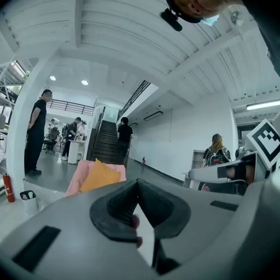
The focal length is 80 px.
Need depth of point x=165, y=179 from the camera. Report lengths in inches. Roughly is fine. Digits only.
105

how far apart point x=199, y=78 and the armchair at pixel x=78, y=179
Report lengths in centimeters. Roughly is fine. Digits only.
286

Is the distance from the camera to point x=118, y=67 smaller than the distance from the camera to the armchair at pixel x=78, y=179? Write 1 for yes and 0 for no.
0

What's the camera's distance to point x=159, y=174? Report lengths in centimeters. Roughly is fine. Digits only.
305

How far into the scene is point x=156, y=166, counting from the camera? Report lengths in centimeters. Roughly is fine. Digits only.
338

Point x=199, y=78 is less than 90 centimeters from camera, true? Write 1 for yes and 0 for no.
0

